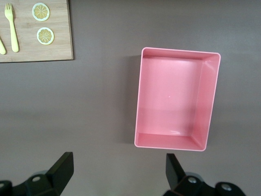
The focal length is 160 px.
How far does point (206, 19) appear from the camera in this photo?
1.798 feet

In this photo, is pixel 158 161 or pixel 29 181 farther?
pixel 158 161

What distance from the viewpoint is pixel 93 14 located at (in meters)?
0.549

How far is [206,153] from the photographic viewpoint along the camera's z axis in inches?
24.86

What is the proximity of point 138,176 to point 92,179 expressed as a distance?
0.195 m

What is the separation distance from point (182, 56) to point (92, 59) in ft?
1.064

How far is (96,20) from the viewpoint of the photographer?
1.811ft

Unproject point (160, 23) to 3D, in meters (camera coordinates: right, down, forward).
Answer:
(0.103, -0.263, 0.552)

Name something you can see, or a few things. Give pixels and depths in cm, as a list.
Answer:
- salmon-pink bin [209,102]: 51.1 cm
- wooden board [37,51]: 56.3 cm

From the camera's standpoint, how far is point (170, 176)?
0.132 m

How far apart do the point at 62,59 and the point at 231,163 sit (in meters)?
0.779

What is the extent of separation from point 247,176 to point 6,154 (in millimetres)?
995

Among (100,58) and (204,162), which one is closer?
(100,58)

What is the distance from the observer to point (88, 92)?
59.5 cm

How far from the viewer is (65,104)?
0.604 metres

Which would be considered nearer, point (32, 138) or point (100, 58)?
point (100, 58)

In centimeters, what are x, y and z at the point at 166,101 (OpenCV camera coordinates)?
(13.3, 0.9, 59.5)

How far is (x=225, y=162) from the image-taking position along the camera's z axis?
2.088 feet
